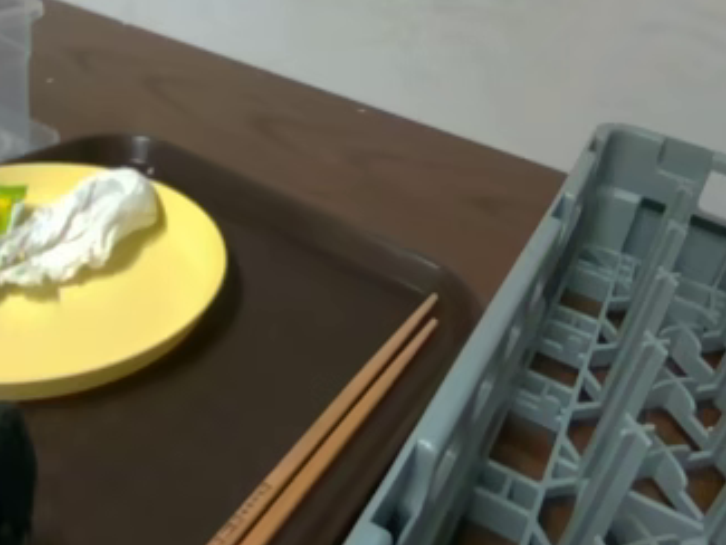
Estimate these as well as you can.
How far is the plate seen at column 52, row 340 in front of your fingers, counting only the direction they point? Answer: 20.3 cm
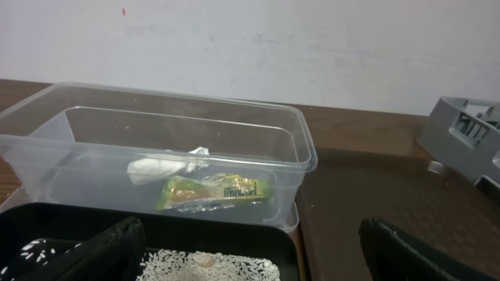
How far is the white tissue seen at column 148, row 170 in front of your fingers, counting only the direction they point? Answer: 14.1 cm
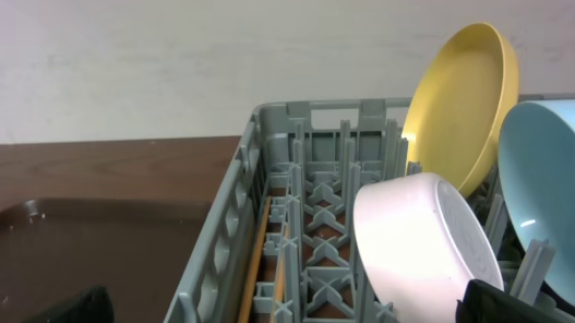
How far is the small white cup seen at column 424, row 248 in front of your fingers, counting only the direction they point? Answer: 9.4 cm
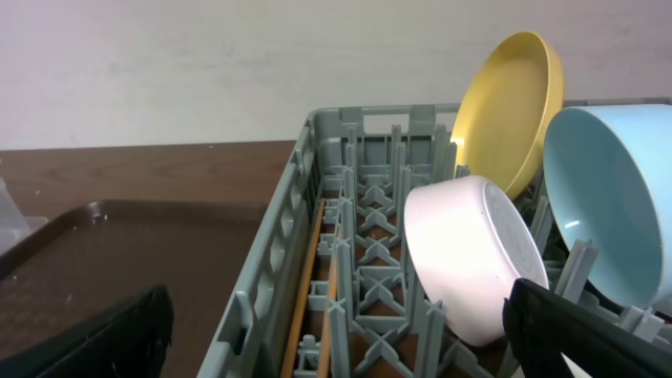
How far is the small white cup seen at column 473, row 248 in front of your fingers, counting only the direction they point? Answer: 9.4 cm
